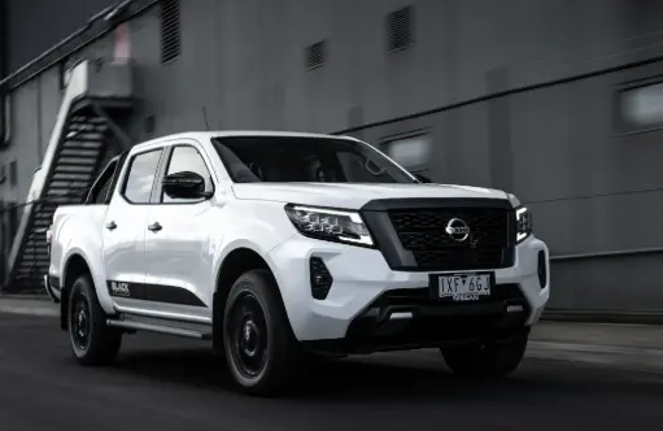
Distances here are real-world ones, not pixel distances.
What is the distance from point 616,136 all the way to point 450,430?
7136mm

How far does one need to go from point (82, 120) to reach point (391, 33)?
13.3m

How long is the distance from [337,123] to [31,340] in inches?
294

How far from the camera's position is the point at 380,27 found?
18019 mm

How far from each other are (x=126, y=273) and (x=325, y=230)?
2595 mm

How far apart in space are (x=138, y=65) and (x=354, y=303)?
2213 cm

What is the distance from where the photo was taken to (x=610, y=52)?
13.0 m

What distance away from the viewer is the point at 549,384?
303 inches

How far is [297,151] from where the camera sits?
8.39 meters

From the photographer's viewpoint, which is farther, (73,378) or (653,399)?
(73,378)

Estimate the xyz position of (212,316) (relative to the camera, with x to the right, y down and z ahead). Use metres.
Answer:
(-0.83, 0.70, 7.57)

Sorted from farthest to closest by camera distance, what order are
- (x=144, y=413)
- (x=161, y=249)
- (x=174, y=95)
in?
(x=174, y=95) → (x=161, y=249) → (x=144, y=413)

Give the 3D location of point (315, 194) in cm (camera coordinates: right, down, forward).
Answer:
(-10, -13, 690)

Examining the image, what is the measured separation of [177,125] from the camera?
25362 millimetres

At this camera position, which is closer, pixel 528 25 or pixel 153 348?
pixel 153 348

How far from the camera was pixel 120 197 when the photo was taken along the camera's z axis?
915 cm

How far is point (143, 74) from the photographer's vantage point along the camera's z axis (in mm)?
27411

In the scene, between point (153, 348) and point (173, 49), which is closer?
point (153, 348)

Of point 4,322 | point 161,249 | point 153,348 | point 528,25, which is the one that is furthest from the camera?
point 4,322

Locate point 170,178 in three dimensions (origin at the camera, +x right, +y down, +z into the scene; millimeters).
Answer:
(-1116, -257, 7583)

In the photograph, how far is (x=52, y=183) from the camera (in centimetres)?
3000

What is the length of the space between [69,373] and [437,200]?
152 inches

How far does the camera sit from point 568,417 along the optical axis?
6.28 meters
